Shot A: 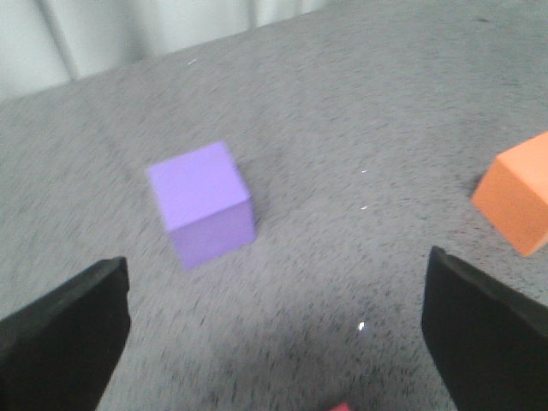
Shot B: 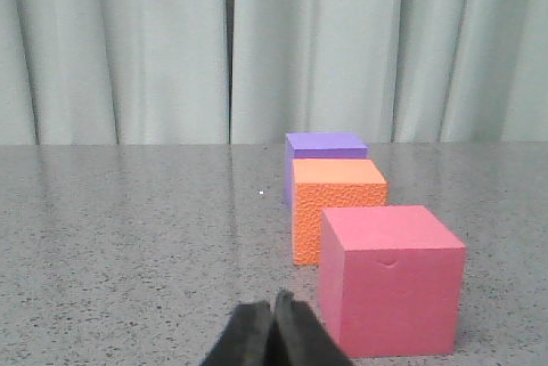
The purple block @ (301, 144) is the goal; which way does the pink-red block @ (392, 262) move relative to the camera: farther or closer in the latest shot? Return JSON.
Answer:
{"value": "farther"}
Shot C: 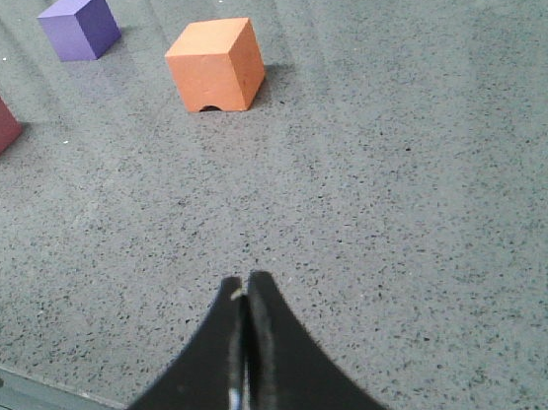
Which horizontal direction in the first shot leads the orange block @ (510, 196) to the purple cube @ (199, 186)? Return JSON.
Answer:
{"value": "left"}
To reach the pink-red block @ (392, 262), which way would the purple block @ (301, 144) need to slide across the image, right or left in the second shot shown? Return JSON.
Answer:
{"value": "right"}
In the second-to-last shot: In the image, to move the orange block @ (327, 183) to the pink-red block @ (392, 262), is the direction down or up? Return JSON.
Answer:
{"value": "down"}
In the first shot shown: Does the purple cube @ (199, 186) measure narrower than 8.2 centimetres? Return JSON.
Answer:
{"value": true}
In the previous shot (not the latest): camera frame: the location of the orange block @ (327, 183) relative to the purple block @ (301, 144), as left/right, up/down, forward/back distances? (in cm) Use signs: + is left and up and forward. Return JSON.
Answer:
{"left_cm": -1.1, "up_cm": -3.8, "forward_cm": -10.6}
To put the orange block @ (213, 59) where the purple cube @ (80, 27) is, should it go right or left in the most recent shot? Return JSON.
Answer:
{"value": "left"}
